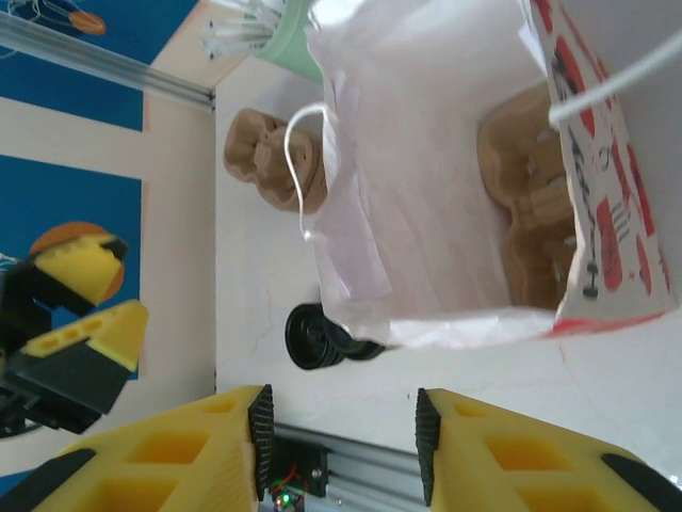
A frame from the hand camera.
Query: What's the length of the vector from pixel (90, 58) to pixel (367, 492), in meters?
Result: 0.937 m
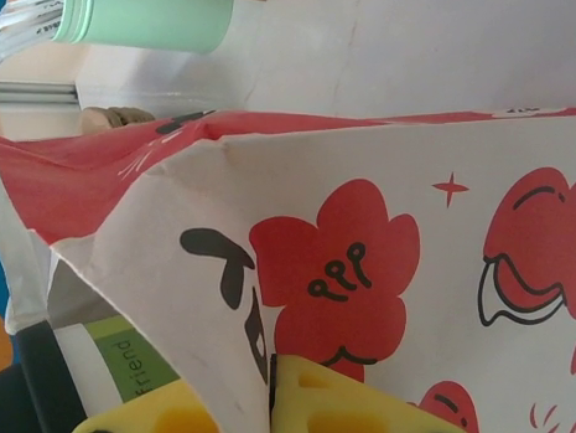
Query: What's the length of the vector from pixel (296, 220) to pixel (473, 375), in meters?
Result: 0.074 m
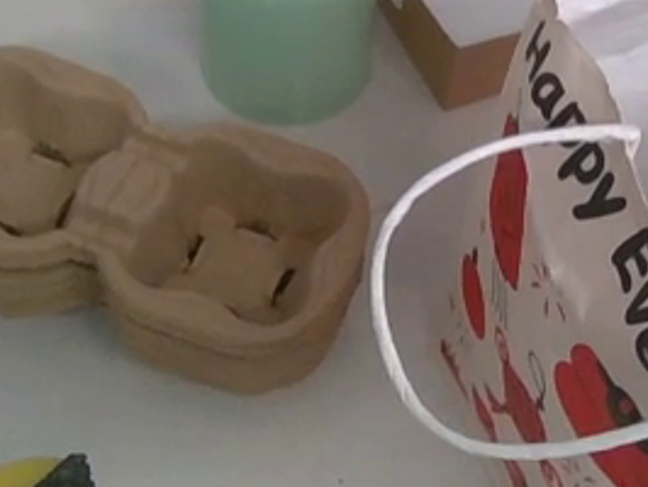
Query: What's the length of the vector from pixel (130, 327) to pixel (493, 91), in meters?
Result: 0.275 m
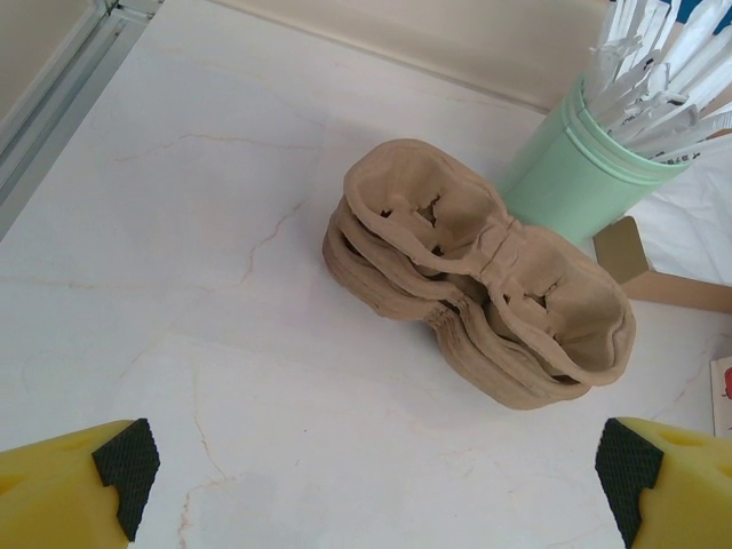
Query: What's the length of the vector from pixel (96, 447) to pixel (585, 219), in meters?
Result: 0.377 m
